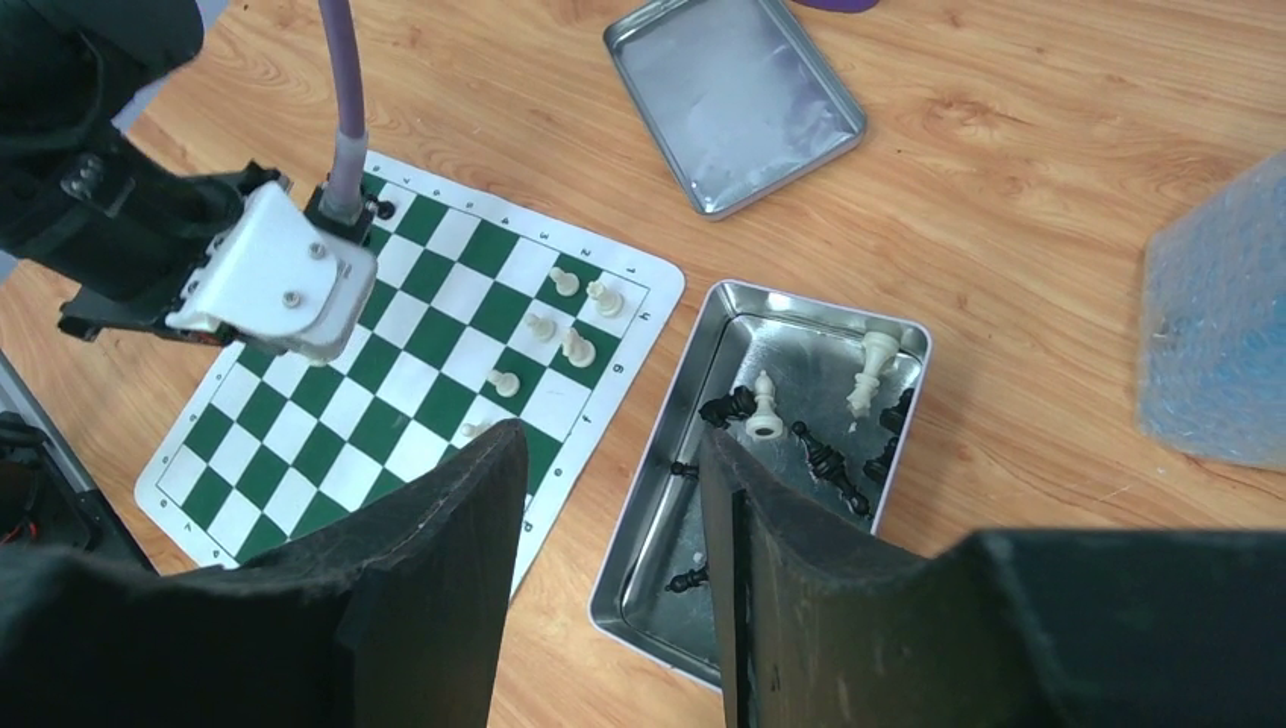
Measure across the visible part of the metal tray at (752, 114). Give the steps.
Physical span ~ 12.2 cm
Edge pixels: (651, 130), (811, 41)
Apparent span = sqrt((811 - 651)**2 + (130 - 41)**2) = 183 px
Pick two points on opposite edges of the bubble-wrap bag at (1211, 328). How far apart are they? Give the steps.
Physical span ~ 11.1 cm
Edge pixels: (1211, 199), (1211, 457)
Apparent span = 457 - 199 = 258 px
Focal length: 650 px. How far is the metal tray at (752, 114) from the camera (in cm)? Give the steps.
Depth = focal length * physical span / apparent span = 650 * 12.2 / 183 = 43.3 cm
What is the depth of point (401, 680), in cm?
7.0
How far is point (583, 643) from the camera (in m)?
0.358
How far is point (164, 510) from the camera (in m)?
0.490
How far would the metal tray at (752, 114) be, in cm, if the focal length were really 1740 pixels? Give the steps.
Depth = focal length * physical span / apparent span = 1740 * 12.2 / 183 = 116.0 cm
